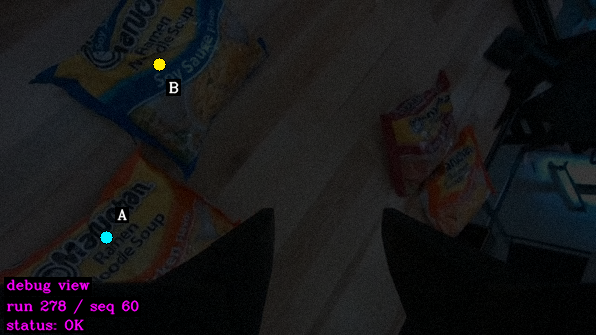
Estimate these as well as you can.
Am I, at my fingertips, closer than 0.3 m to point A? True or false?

True

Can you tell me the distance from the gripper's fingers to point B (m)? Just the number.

0.175

